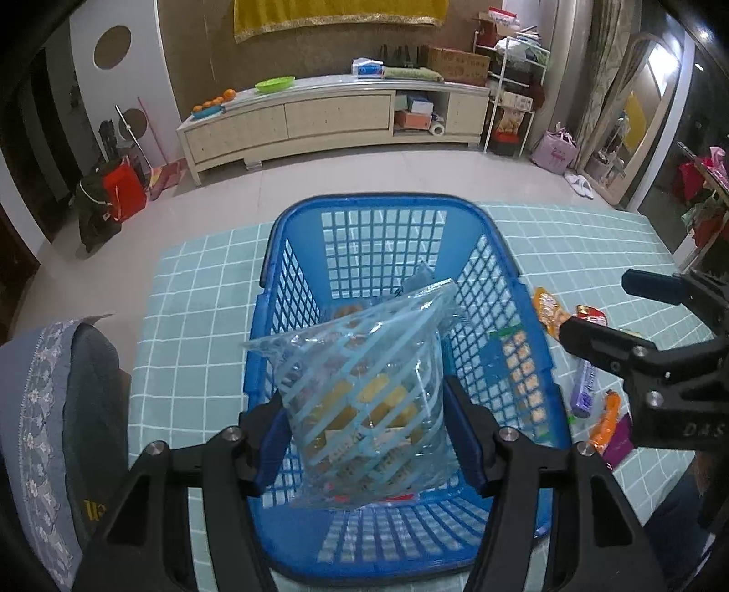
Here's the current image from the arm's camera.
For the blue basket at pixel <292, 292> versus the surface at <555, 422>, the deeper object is the blue basket at pixel <292, 292>.
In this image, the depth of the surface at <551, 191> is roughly 128.2 cm.
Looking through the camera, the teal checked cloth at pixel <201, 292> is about 31.6 cm away.
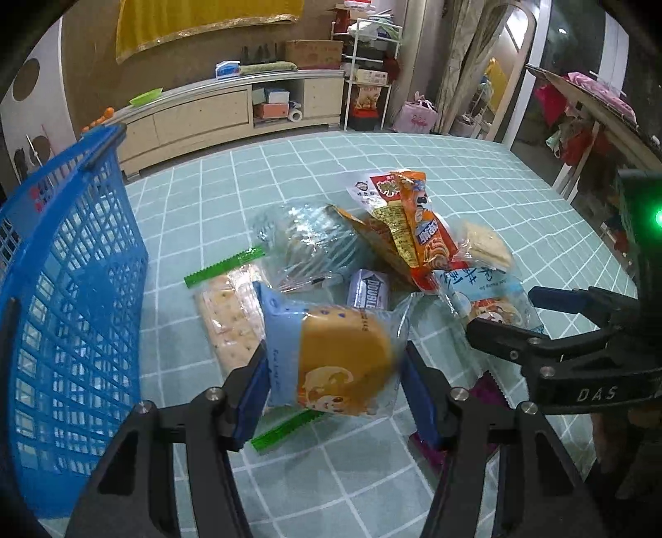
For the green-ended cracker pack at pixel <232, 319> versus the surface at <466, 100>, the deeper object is the surface at <466, 100>.
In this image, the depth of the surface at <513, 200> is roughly 33.0 cm.
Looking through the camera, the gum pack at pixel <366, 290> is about 16.7 cm away.
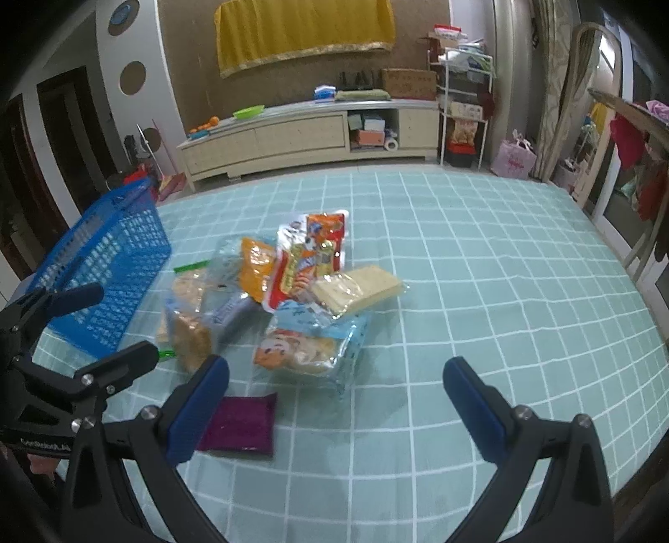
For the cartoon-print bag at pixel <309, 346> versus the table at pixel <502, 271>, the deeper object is the table.
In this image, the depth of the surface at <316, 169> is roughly 147.3 cm.
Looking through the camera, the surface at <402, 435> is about 16.4 cm away.
